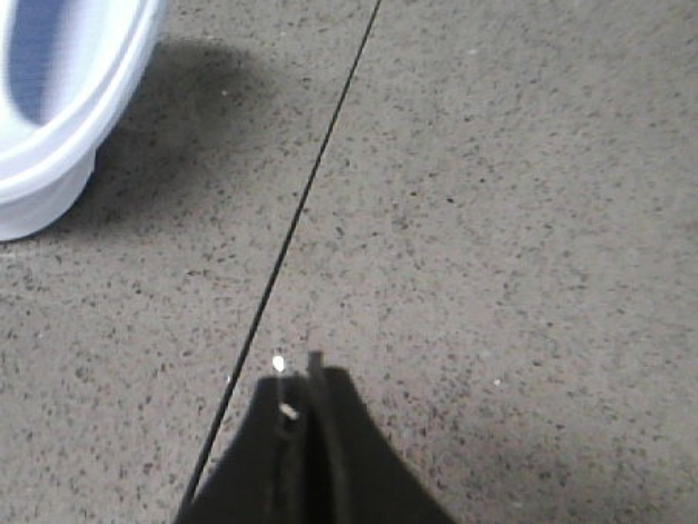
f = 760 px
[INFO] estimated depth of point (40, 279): 12.1 in
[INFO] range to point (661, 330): 12.2 in
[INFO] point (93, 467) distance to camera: 11.0 in
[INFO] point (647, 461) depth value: 11.4 in
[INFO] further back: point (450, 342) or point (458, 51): point (458, 51)
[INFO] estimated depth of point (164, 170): 13.0 in
